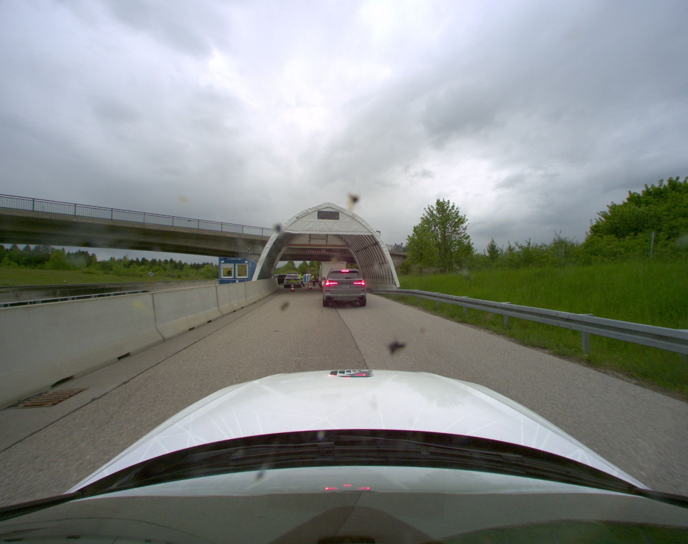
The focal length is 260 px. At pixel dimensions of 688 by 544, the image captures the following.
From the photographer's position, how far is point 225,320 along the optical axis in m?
8.60

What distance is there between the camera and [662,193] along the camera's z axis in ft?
50.8

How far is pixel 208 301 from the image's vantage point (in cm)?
892

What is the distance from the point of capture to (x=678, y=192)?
1498 cm

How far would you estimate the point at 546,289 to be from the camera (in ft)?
28.6

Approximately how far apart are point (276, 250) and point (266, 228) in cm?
1181

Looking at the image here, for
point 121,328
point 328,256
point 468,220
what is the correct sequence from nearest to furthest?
point 121,328, point 468,220, point 328,256

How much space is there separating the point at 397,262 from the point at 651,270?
145ft

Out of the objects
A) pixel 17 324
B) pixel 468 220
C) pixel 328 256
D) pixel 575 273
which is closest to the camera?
pixel 17 324

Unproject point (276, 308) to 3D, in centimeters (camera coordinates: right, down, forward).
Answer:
(-292, 157, 1142)

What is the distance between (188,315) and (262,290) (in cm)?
965

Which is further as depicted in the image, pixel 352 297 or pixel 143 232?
pixel 143 232

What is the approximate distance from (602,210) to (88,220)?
4154 centimetres

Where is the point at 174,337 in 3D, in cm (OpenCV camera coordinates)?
(-417, 159, 647)

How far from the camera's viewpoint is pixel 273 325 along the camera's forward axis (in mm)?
7784

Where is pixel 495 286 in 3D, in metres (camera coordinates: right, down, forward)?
(6.55, 0.60, 11.12)

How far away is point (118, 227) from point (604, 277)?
36759 millimetres

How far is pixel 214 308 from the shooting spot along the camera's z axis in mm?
9262

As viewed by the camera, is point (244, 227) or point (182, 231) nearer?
point (182, 231)

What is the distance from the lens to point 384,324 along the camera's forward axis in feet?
24.7

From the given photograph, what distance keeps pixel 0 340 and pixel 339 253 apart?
41606 mm

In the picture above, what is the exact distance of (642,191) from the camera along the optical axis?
16.3m
